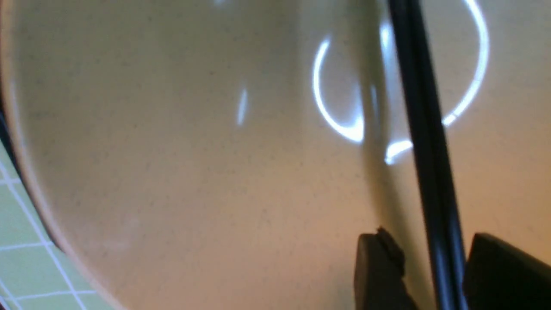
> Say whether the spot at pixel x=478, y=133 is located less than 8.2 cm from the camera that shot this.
no
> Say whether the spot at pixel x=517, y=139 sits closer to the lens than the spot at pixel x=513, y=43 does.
no
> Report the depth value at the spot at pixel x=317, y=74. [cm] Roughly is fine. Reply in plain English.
The z-distance from the camera to the spot at pixel x=317, y=74 is 17 cm.
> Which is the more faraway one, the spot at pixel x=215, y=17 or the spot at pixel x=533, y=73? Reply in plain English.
From the camera's viewpoint, the farther of the spot at pixel x=215, y=17 and the spot at pixel x=533, y=73 is the spot at pixel x=533, y=73.
